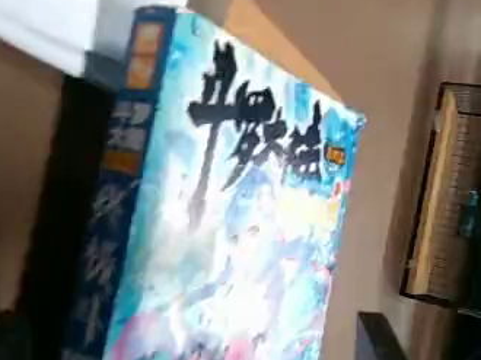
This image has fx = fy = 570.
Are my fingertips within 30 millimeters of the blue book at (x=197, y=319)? yes
